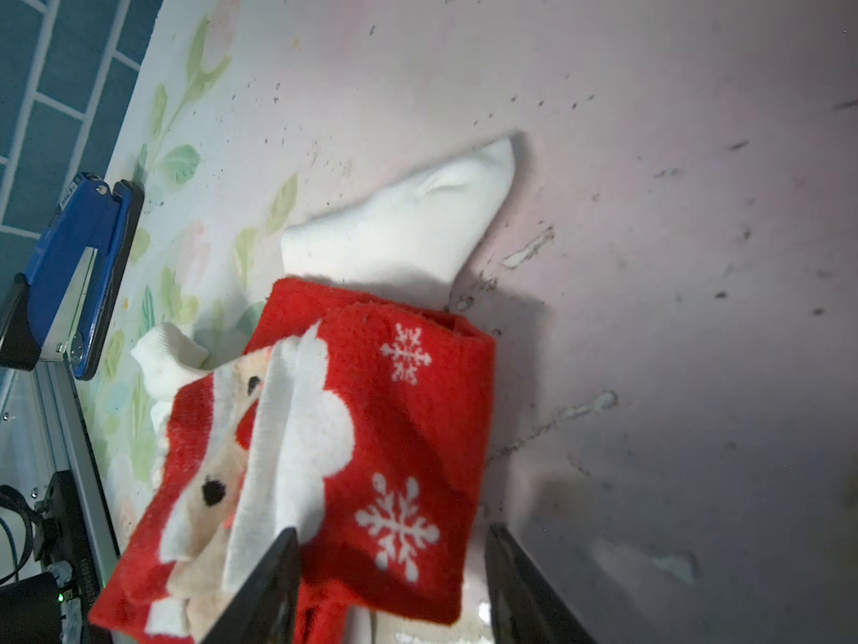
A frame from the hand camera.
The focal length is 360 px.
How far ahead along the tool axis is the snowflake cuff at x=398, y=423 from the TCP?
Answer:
The fingertips would come level with the snowflake cuff at x=398, y=423 after a forward move of 0.009 meters.
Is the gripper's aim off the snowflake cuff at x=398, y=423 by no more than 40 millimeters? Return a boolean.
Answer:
true
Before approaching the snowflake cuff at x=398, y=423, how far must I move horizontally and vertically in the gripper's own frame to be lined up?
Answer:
The alignment correction needed for the snowflake cuff at x=398, y=423 in the gripper's frame is 0.004 meters right and 0.028 meters up.
